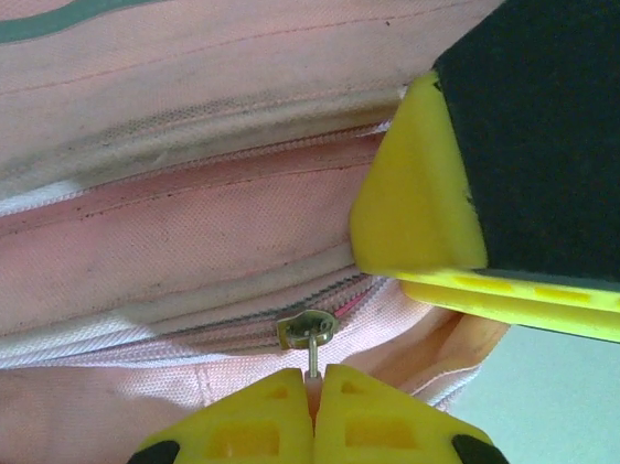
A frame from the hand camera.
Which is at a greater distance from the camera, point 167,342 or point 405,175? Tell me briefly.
I'd go with point 167,342.
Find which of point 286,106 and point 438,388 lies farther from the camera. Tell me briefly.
My answer is point 438,388.
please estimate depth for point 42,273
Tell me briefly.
Around 10.1 cm.
